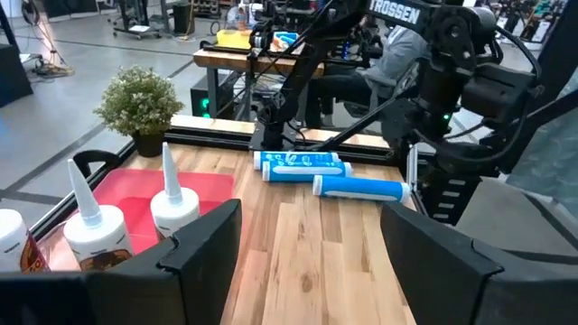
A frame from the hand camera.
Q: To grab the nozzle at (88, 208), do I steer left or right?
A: left
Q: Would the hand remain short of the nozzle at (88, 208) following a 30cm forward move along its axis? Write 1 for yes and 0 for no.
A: 0
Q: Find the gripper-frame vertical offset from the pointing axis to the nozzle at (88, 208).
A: 7.0cm down
